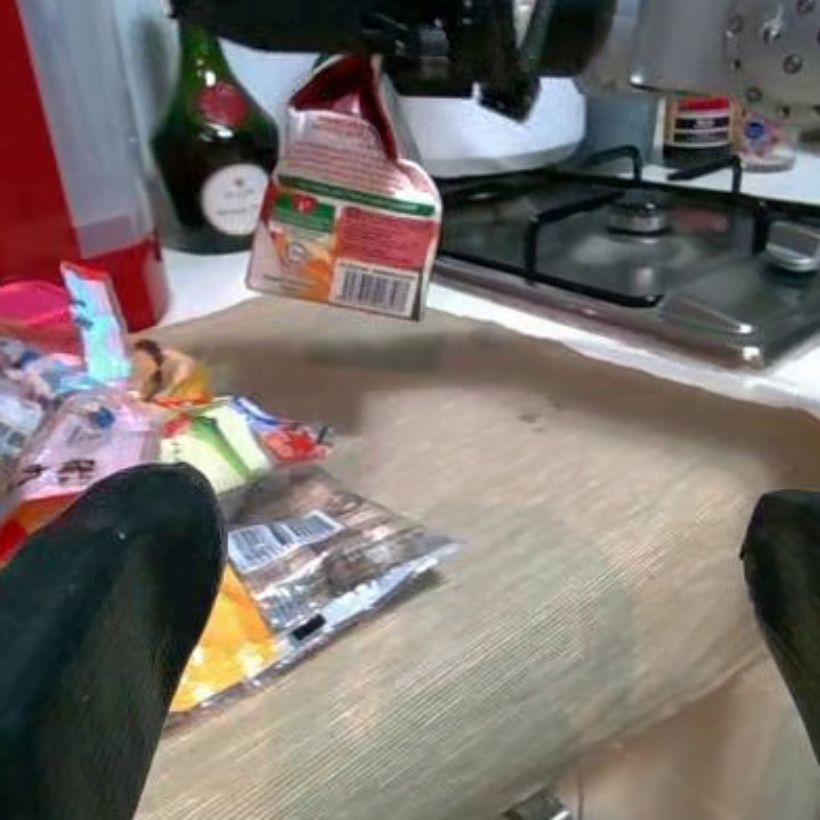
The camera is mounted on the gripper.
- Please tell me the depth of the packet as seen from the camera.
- 287 mm.
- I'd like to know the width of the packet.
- 56 mm.
